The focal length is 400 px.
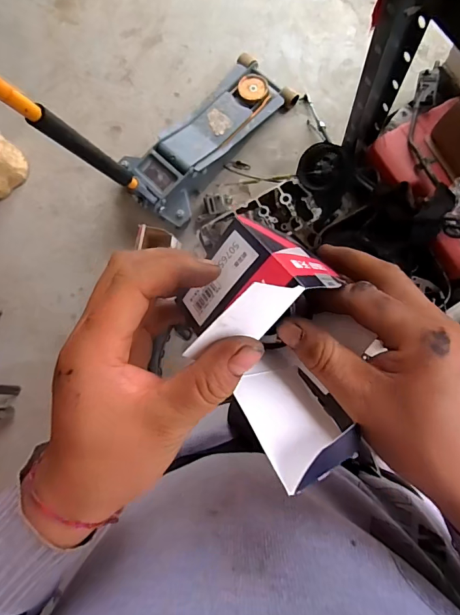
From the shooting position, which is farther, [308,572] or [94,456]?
[308,572]

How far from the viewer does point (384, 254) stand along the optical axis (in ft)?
3.744

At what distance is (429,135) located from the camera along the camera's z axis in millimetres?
1191

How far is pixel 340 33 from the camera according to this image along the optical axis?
1.408m

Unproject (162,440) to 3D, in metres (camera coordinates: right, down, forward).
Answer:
(-0.032, 0.063, 0.200)

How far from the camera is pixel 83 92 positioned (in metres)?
1.523

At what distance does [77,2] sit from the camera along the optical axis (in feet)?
5.083

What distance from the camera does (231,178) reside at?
1394 mm

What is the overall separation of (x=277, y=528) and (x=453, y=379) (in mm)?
139

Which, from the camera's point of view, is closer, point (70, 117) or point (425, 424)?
point (425, 424)

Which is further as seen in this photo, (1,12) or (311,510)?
(1,12)

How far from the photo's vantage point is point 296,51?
1.451 metres

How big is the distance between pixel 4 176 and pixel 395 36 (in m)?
1.312

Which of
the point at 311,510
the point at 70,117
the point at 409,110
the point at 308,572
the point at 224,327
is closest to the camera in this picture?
the point at 224,327

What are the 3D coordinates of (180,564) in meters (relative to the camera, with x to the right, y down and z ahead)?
(-0.028, 0.144, 0.241)

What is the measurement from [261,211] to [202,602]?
3.836 ft

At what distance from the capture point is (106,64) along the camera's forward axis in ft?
4.970

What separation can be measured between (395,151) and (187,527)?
48.49 inches

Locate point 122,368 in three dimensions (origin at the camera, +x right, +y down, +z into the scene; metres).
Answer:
(-0.051, 0.028, 0.197)

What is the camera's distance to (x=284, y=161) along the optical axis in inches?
55.43

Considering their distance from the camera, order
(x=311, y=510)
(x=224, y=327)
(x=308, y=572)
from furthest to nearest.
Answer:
(x=311, y=510) → (x=308, y=572) → (x=224, y=327)

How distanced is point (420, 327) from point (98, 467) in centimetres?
17.3

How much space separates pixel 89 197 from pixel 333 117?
92.2 centimetres
